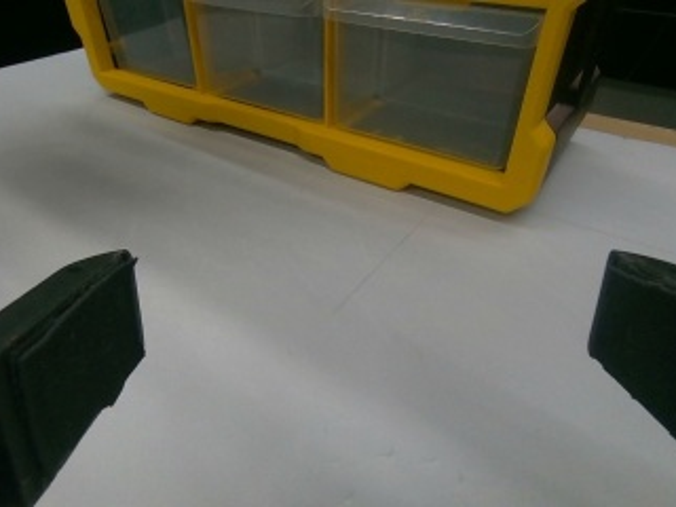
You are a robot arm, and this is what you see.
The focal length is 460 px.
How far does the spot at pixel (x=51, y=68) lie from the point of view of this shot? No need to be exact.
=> about 0.49 meters
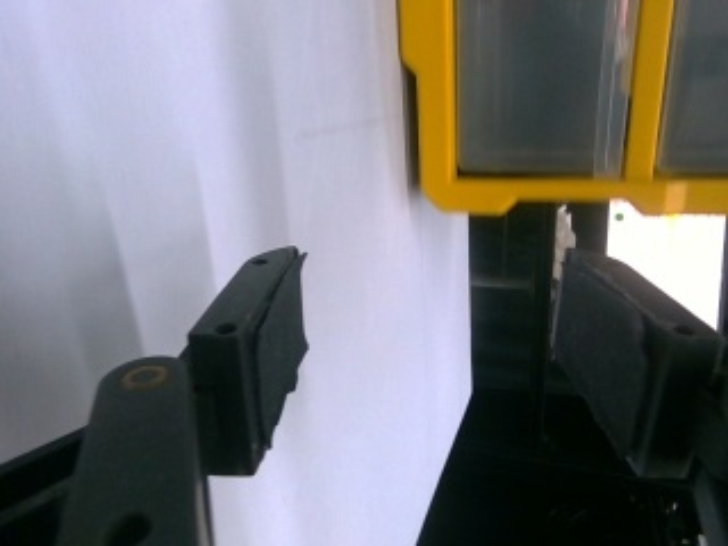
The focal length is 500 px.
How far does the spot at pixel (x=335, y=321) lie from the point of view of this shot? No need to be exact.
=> about 0.20 meters
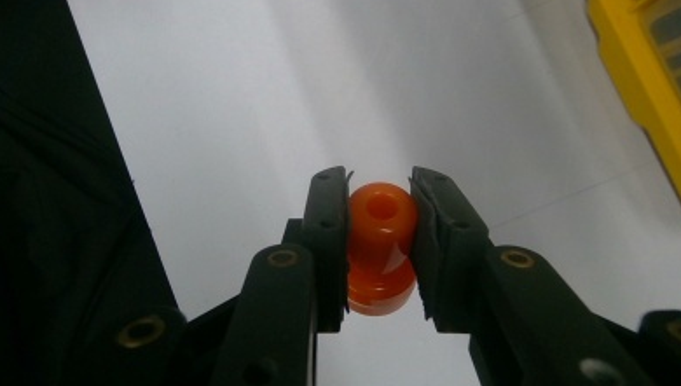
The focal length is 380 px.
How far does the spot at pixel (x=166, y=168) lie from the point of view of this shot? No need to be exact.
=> about 0.27 meters
